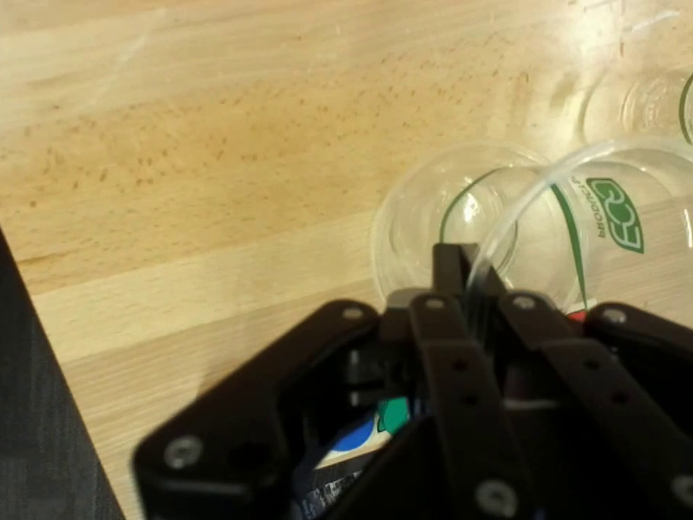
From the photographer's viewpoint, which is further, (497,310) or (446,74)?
(446,74)

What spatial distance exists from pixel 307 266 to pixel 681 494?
266mm

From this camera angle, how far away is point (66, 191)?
29.2 centimetres

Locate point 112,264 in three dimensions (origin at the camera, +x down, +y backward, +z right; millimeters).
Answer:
(3, -304, -130)

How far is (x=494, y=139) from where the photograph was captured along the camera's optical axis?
0.320 metres

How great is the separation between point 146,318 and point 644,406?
28.4 centimetres

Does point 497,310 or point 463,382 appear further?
point 497,310

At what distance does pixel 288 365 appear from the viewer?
0.103m

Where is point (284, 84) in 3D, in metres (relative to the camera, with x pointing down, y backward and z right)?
(-0.097, -0.295, -0.034)

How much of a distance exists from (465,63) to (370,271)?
13.5cm

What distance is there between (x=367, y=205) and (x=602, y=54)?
6.77 inches

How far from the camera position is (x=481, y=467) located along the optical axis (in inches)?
2.75

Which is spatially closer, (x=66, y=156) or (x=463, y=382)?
(x=463, y=382)

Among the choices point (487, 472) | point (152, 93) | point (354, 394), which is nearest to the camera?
point (487, 472)

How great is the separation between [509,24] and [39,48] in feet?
0.829

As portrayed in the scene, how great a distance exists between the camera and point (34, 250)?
29.8 centimetres

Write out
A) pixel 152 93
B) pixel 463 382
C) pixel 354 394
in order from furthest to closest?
pixel 152 93
pixel 354 394
pixel 463 382

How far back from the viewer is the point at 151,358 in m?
0.321

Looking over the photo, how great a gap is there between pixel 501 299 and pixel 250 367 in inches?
2.47

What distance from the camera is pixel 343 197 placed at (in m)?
0.314

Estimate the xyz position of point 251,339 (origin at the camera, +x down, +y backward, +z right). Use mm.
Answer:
(49, -328, -58)

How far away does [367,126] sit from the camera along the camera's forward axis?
1.003 feet

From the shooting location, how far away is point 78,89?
11.12 inches
